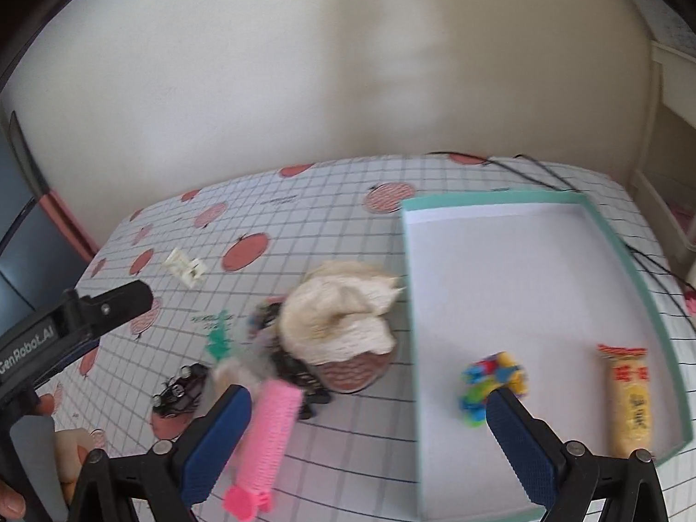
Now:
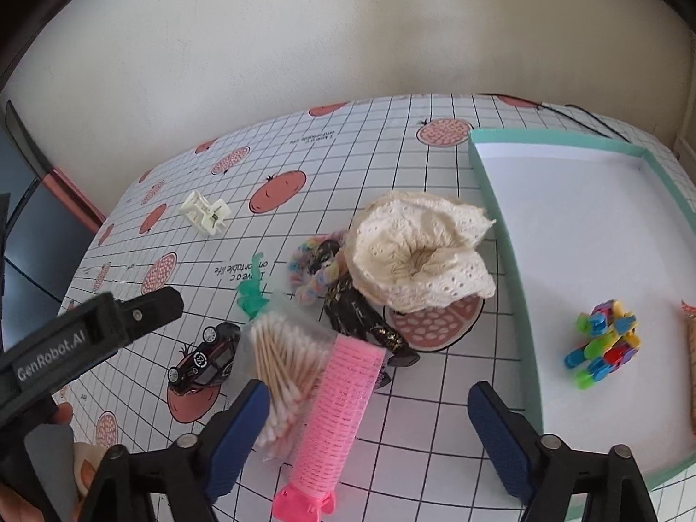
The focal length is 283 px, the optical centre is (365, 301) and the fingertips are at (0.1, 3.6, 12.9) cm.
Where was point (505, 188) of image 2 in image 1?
[426, 253]
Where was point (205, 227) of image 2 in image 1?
[185, 280]
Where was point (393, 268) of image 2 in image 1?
[315, 329]
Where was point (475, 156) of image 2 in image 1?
[404, 224]
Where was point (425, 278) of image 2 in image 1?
[330, 339]
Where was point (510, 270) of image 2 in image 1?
[411, 329]
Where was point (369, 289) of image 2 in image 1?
[291, 346]
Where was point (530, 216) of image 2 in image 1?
[447, 277]
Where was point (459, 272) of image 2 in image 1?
[355, 335]
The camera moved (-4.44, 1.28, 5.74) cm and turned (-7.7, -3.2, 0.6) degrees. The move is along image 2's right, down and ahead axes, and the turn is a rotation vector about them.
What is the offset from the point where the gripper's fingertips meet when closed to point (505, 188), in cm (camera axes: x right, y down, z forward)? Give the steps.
In image 1: (426, 253)
Lens distortion: too large to triangulate
Depth ≈ 21.4 cm
Right of the camera ≈ 12.4 cm
Down from the camera ≈ -10.0 cm
From the fingertips = (right, down, depth) - fingertips = (12.4, -10.0, 21.4) - (0.1, 3.6, 12.9) = (12.3, -13.6, 8.5) cm
Between the fingers? no
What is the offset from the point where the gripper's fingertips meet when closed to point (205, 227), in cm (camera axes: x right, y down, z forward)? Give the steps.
In image 1: (185, 280)
Lens distortion: too large to triangulate
Depth ≈ 27.9 cm
Right of the camera ≈ -18.3 cm
Down from the camera ≈ -8.5 cm
From the fingertips = (right, down, depth) - fingertips = (-18.3, -8.5, 27.9) - (0.1, 3.6, 12.9) = (-18.4, -12.1, 15.0) cm
Between the fingers? no
